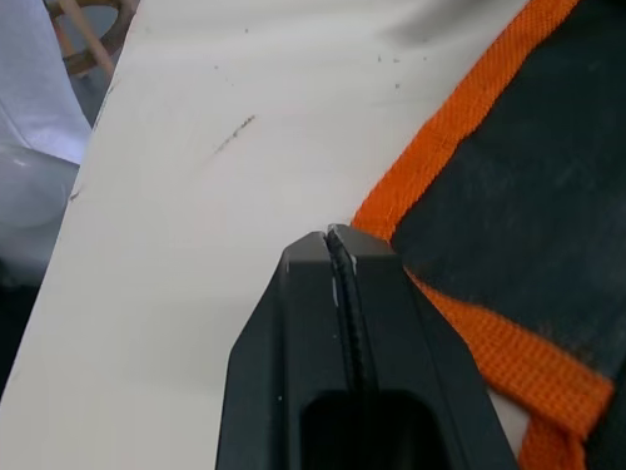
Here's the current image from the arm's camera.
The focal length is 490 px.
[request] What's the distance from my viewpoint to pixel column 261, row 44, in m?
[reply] 0.148 metres
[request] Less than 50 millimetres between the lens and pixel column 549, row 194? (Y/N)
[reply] N
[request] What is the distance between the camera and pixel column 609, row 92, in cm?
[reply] 11.2 centimetres
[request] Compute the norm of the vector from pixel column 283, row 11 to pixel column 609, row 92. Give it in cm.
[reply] 9.7 centimetres
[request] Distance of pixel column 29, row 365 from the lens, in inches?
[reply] 3.9 inches
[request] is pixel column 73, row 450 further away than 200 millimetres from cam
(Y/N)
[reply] N
